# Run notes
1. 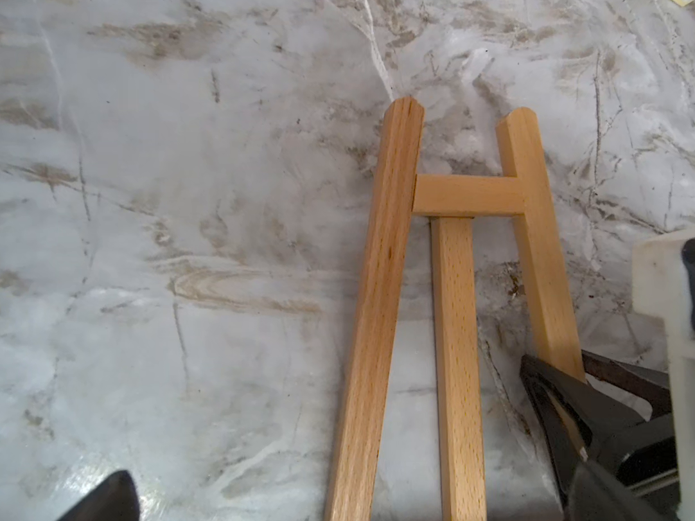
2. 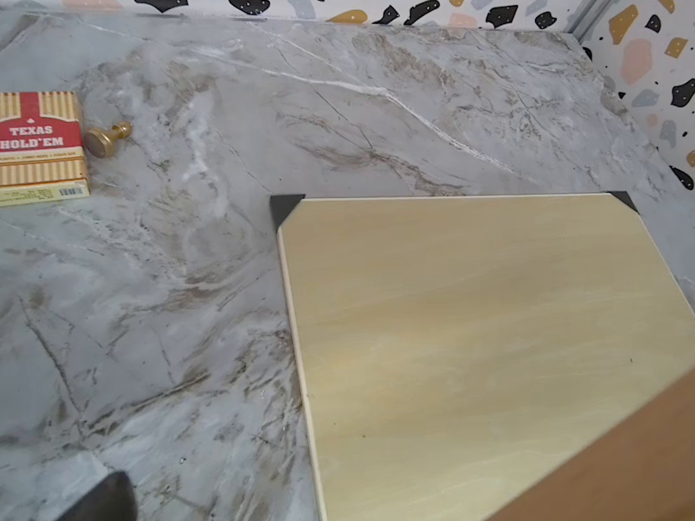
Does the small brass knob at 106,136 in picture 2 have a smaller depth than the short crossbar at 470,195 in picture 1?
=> No
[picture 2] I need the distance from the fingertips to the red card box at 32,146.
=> 36.6 centimetres
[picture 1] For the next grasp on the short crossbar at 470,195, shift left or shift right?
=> Right
